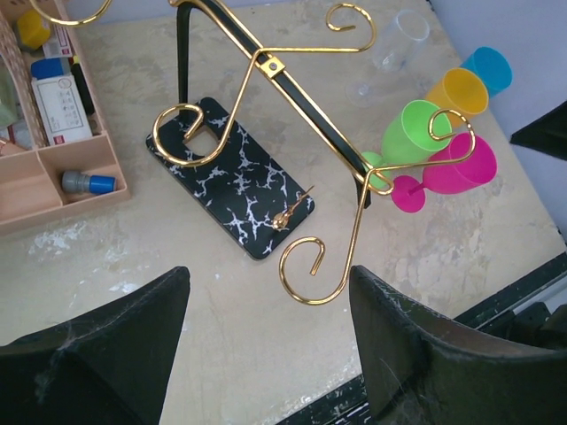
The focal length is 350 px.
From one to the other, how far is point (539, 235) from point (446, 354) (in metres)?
0.820

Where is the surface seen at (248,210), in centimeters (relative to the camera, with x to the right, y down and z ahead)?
(-6.2, -0.8, 54.1)

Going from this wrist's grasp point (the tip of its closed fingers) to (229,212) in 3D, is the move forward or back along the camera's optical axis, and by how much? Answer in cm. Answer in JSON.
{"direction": "forward", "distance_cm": 38.3}

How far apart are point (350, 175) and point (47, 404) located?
1.972ft

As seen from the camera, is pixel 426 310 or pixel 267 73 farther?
pixel 267 73

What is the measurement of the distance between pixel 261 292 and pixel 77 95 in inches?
15.72

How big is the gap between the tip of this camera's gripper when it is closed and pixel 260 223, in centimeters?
39.3

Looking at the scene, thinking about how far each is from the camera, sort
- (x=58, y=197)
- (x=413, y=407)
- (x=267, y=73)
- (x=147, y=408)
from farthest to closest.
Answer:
1. (x=58, y=197)
2. (x=267, y=73)
3. (x=147, y=408)
4. (x=413, y=407)

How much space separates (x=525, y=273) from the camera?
675 mm

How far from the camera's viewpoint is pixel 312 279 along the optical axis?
557 millimetres

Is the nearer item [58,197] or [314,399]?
[58,197]

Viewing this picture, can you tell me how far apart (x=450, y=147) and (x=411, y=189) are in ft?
0.448

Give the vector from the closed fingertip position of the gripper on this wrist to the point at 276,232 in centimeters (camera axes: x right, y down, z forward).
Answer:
(-0.9, 0.2, 39.5)

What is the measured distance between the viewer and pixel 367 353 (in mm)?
118

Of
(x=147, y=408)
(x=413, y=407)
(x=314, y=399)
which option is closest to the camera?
(x=413, y=407)

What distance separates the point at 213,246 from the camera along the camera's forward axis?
0.530 meters

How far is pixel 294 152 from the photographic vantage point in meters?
0.613

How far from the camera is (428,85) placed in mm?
748

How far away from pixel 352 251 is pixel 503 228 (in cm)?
55.9

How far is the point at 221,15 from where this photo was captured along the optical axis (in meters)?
0.308

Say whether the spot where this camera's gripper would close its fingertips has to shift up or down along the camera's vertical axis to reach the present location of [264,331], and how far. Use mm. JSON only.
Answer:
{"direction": "down", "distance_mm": 149}

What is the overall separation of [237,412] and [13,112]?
1.676 ft

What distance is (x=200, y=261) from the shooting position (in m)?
0.518

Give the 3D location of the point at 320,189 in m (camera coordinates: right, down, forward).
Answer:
(0.056, -0.045, 0.606)

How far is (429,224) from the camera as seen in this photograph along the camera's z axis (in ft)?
2.121

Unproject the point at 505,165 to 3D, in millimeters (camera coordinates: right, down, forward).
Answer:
(473, -110, 742)

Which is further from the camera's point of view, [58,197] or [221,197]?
[221,197]
